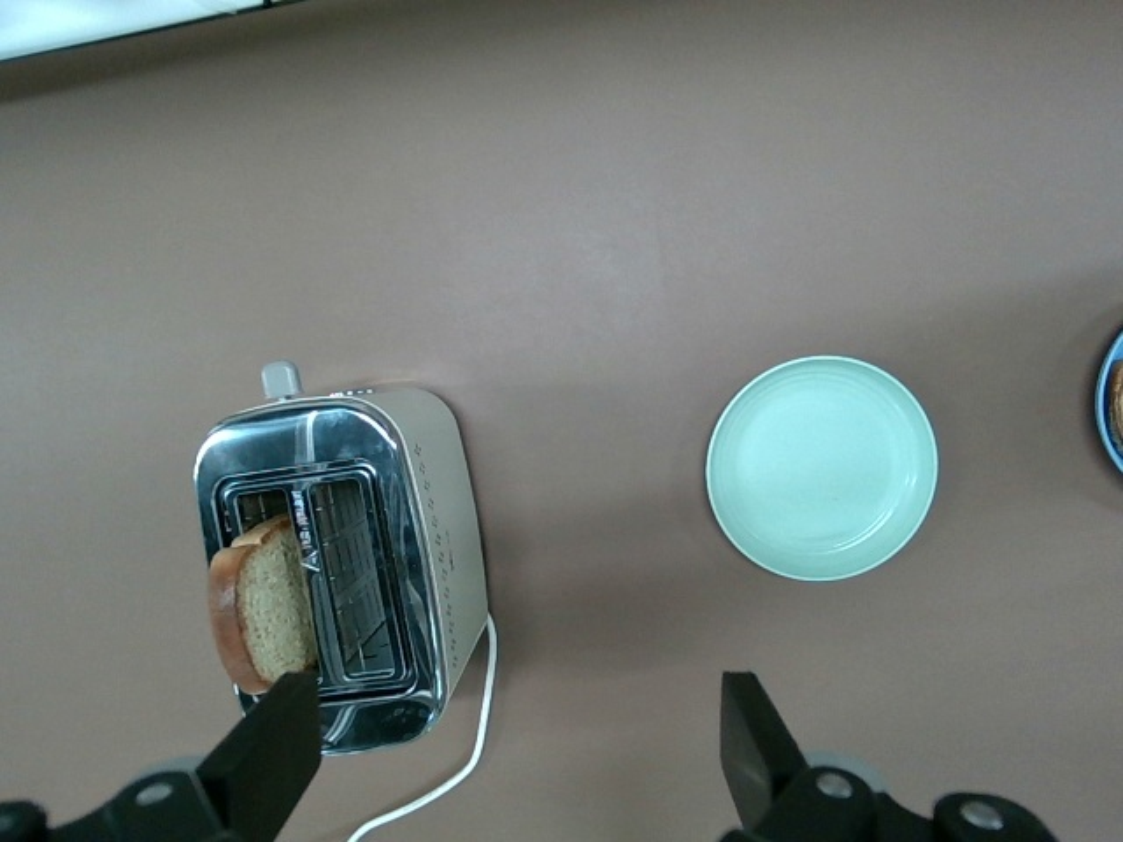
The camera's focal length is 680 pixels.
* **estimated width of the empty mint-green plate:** 20.1 centimetres
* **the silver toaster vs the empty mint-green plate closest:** the silver toaster
